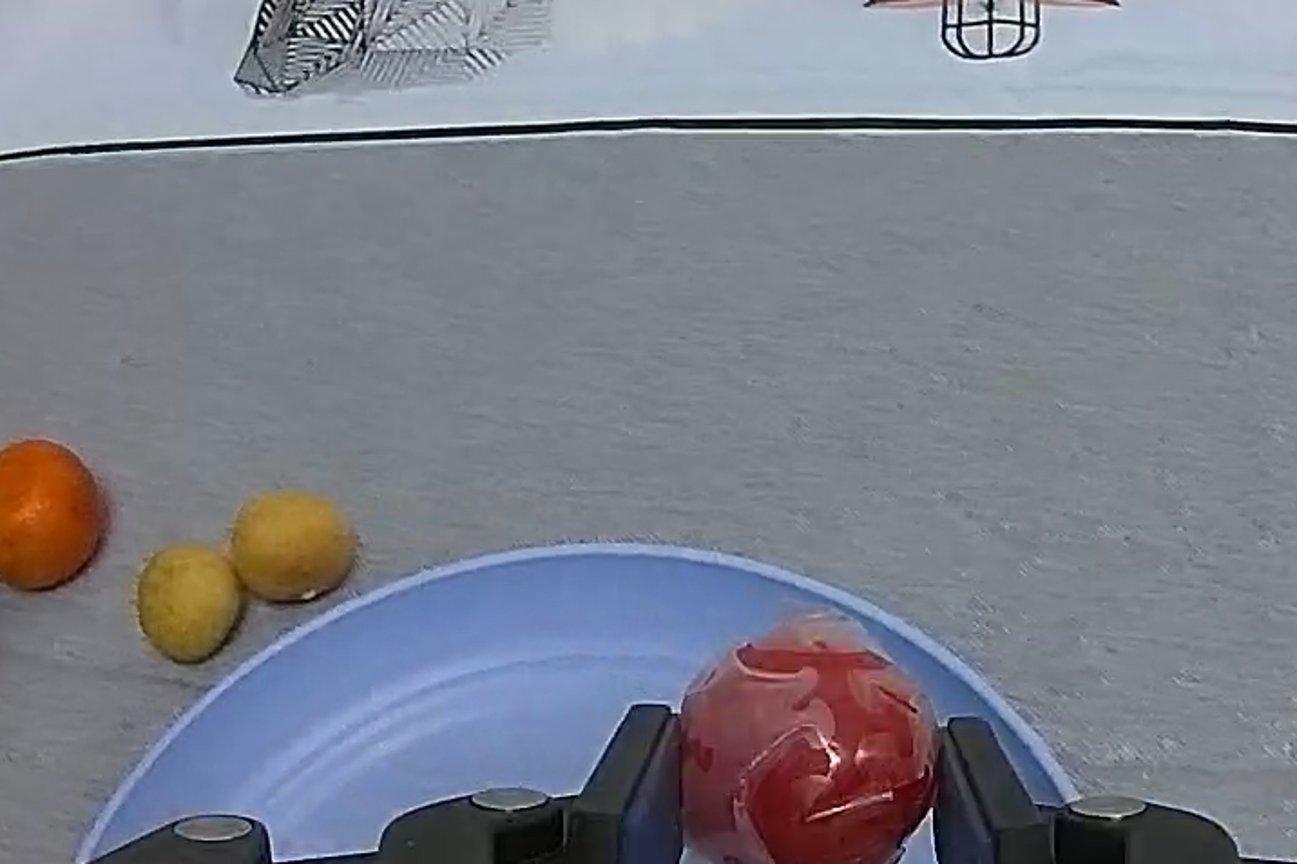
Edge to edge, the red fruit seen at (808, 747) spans 1.1 in.
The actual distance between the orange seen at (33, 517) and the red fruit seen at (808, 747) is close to 10.1 in.
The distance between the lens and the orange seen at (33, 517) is 11.8 in.
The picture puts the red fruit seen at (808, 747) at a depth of 5.2 in.
